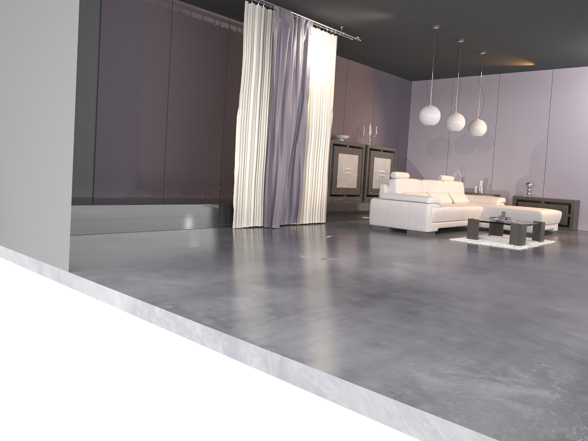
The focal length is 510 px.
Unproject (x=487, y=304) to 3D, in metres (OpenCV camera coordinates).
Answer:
(1.21, 0.68, 3.18)

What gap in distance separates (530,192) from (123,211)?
7847mm

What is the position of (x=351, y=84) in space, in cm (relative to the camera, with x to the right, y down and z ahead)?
(112, -217, 997)

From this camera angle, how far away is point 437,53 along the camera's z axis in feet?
29.4

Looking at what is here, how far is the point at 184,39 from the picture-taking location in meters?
7.04

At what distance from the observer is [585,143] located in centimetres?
929

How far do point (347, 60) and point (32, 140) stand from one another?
7.06 meters

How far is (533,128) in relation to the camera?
9.90 metres

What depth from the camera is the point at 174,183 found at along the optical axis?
7.10 meters

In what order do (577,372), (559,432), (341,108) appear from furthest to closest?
(341,108) → (577,372) → (559,432)

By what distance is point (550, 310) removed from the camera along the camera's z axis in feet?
10.2

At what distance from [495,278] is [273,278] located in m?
1.83

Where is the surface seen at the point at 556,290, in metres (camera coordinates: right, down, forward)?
(1.94, 0.70, 3.75)

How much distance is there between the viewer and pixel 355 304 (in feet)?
9.83

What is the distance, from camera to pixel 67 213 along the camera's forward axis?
11.2ft

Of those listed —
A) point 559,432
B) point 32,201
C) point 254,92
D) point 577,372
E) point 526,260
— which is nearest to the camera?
point 559,432

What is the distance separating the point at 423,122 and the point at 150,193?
400 centimetres

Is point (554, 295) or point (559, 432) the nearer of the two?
point (559, 432)

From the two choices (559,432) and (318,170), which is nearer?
(559,432)

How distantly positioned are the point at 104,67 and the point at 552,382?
586cm

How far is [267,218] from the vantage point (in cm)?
669

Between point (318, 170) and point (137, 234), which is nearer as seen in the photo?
point (137, 234)

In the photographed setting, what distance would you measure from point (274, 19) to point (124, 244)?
349 centimetres
